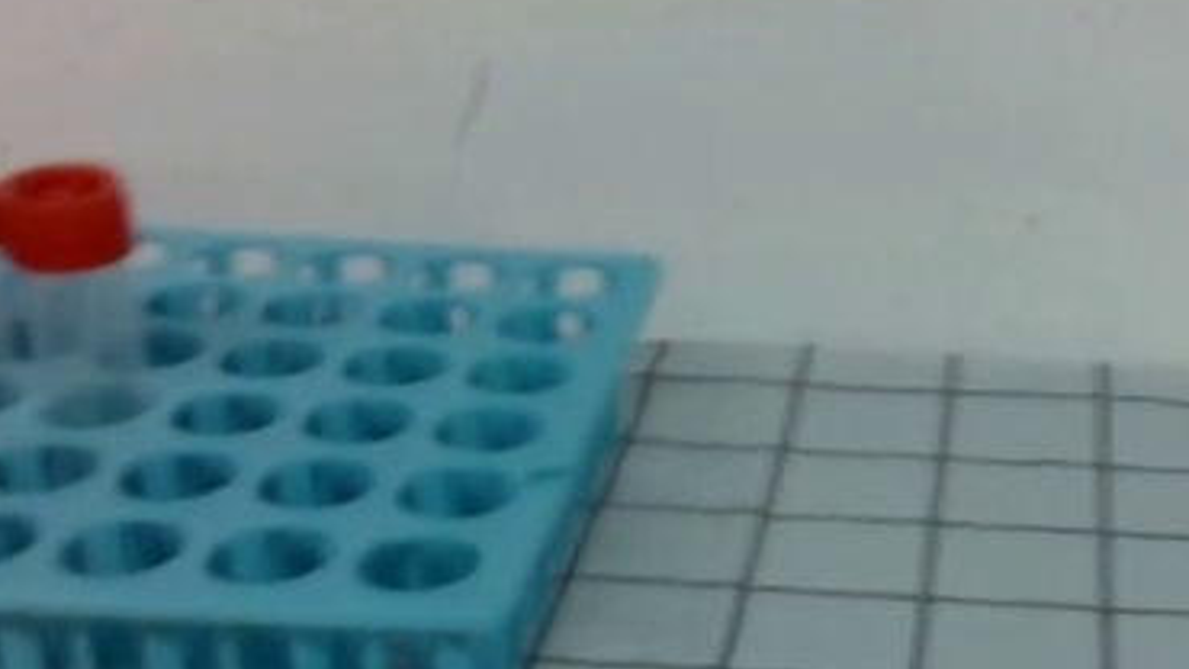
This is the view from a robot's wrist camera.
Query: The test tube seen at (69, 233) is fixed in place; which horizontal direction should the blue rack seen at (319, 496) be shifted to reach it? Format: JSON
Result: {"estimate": "left"}
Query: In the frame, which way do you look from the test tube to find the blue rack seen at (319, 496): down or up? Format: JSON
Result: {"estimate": "down"}
